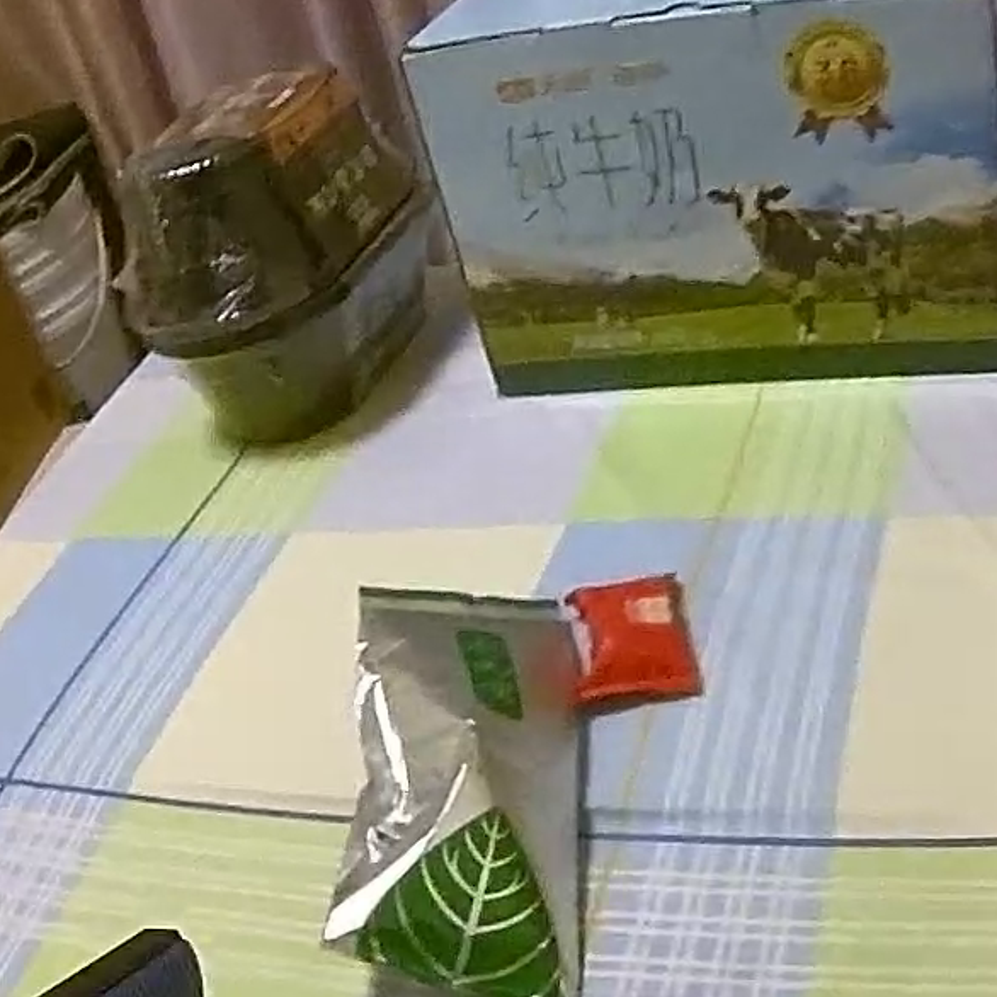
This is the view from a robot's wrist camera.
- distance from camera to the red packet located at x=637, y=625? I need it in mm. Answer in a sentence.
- In this image, the depth of the red packet located at x=637, y=625 is roughly 495mm.
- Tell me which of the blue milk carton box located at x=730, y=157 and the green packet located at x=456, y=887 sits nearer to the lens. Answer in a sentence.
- From the camera's viewpoint, the closer of the blue milk carton box located at x=730, y=157 and the green packet located at x=456, y=887 is the green packet.
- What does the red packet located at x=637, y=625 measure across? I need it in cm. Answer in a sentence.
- The width of the red packet located at x=637, y=625 is 4.1cm.
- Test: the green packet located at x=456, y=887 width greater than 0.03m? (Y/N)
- Y.
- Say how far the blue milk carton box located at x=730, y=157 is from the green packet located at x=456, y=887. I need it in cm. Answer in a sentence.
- A string stretched from the blue milk carton box located at x=730, y=157 to the green packet located at x=456, y=887 would measure 35.5cm.
